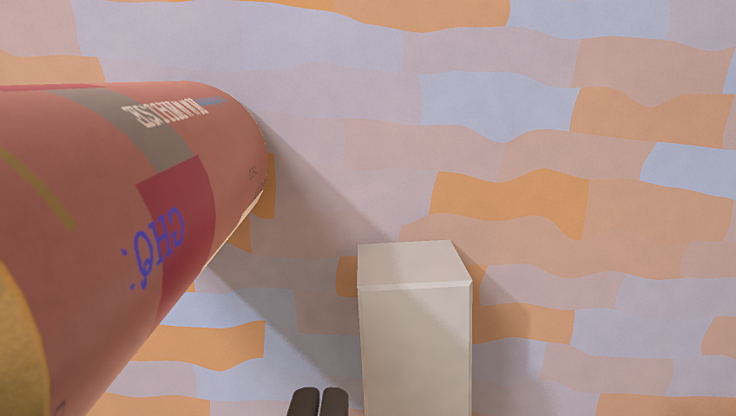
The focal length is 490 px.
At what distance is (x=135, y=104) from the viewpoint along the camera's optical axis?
0.097 m

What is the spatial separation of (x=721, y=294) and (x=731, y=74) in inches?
3.28

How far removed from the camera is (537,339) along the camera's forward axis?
195 millimetres

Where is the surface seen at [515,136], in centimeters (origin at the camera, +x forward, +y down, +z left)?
(17.4, -2.5, -5.2)

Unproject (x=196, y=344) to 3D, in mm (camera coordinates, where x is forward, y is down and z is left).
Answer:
(193, 53, 67)

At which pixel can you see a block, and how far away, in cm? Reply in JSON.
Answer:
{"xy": [415, 329], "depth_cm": 14.8}

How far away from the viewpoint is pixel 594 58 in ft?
0.550

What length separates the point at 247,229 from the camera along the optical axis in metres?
0.181

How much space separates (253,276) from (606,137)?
13.8 cm

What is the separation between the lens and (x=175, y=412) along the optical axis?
0.201m

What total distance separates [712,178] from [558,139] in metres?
0.059

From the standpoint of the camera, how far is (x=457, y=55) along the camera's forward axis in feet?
0.546

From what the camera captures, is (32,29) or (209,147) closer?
(209,147)

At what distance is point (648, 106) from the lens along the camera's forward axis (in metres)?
0.172

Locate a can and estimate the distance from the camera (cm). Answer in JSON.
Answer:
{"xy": [108, 224], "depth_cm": 6.5}

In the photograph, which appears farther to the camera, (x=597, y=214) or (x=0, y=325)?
(x=597, y=214)

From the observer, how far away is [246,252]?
18.3 centimetres
